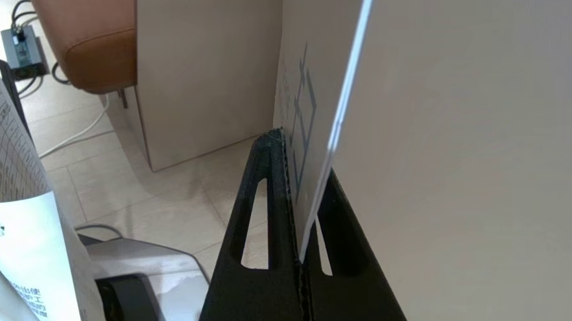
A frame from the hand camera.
Prompt: Is it more than 70 inches from the camera to the point at (108, 122)?
Response: Nope.

Prompt: Camera-wise, the point at (148, 165) or the point at (505, 112), which is closer?
Response: The point at (505, 112) is nearer.

Prompt: How far away does the point at (213, 252) sit from the point where this was shot? Round it.
Response: 39 inches.

Prompt: When you look at this picture and think about how far things are from the camera, which would you say is nearer, the point at (450, 182) or the point at (231, 166)?
Response: The point at (450, 182) is nearer.

Prompt: Please give distance of the point at (231, 166) from the point at (148, 165). Round it.
Response: Around 9 inches, point to point.

Prompt: please estimate depth for the point at (501, 290)
Round it.
Response: Maybe 25 inches.

